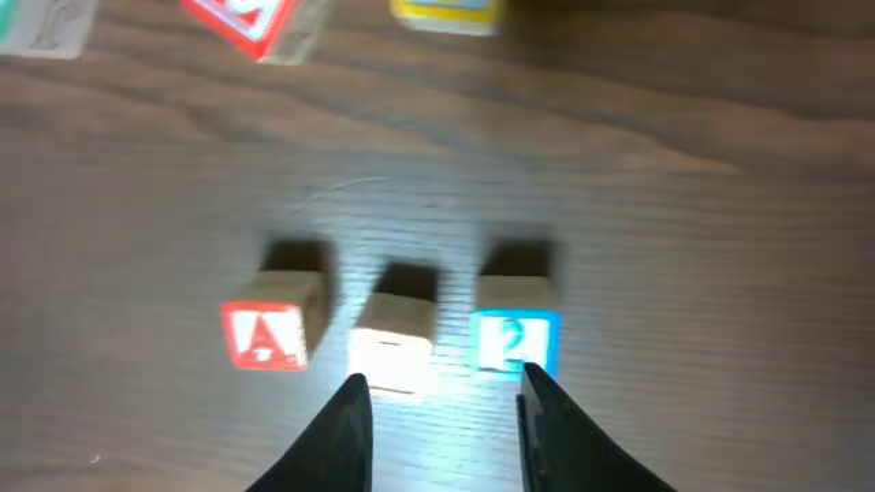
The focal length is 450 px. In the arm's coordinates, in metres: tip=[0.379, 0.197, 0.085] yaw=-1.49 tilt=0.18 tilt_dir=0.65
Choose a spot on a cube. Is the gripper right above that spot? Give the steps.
Cube: at (514, 316)
Going straight down, the gripper lands at: (456, 267)
Offset right in the image ≈ 0.022 m
Offset up in the image ≈ -0.008 m
Image right, in the arm's axes = (cos(yaw), sin(yaw)) = (cos(-1.49), sin(-1.49)) = (0.081, -0.997)
Image up, in the arm's axes = (-sin(yaw), cos(yaw)) = (0.997, 0.081)
Move = offset right · image right + offset up · image up = 0.022 · (0.081, -0.997) + (-0.008) · (0.997, 0.081) = (-0.006, -0.023) m
New position = tip + move = (0.379, 0.197) + (-0.006, -0.023) = (0.373, 0.174) m
Length of the move = √((-0.006)² + (-0.023)²) = 0.024 m
Lined up (within 0.02 m)? 0.024 ≥ 0.02, so no
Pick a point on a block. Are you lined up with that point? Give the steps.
Block: at (275, 309)
Going straight down, the gripper lands at: (456, 267)
Offset right in the image ≈ -0.065 m
Offset up in the image ≈ -0.010 m
Image right, in the arm's axes = (cos(yaw), sin(yaw)) = (cos(-1.49), sin(-1.49)) = (0.081, -0.997)
Image up, in the arm's axes = (-sin(yaw), cos(yaw)) = (0.997, 0.081)
Move = offset right · image right + offset up · image up = -0.065 · (0.081, -0.997) + (-0.010) · (0.997, 0.081) = (-0.015, 0.064) m
New position = tip + move = (0.379, 0.197) + (-0.015, 0.064) = (0.364, 0.261) m
Length of the move = √((-0.015)² + 0.064²) = 0.066 m
Lined up (within 0.02 m)? 0.066 ≥ 0.02, so no
